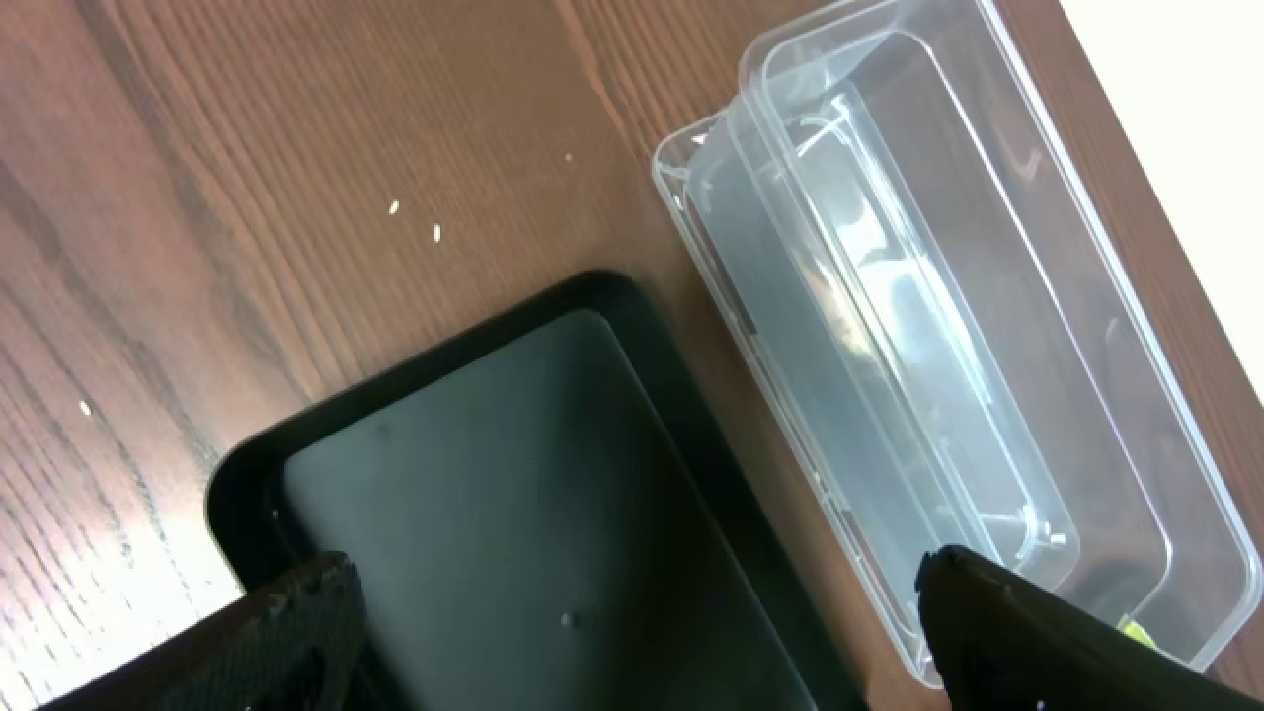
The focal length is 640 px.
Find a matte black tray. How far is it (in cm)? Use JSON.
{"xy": [516, 474], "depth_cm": 29.2}
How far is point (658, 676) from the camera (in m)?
0.301
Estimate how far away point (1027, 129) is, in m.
0.294
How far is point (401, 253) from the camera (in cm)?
29.1
